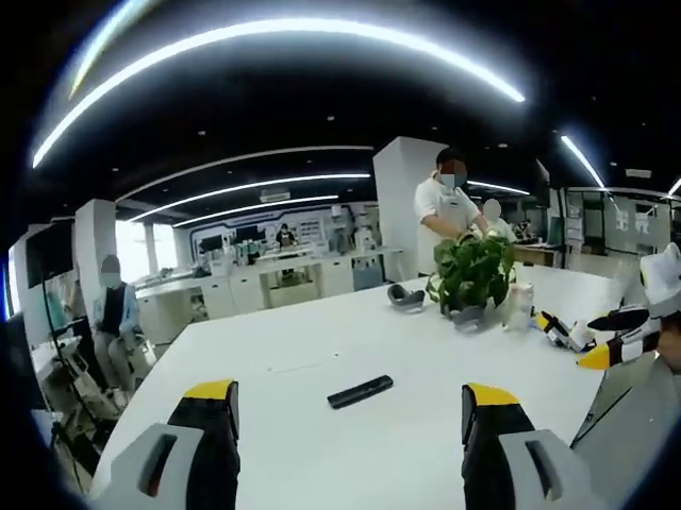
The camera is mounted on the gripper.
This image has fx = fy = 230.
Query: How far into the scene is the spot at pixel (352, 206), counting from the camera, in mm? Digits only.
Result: 4584
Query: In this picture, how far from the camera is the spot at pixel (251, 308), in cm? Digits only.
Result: 214.1
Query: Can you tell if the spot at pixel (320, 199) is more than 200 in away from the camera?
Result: No.
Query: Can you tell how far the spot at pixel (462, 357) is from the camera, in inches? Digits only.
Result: 19.5
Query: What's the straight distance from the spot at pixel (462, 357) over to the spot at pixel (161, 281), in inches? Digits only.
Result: 135.4
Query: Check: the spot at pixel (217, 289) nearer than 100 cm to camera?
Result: No.
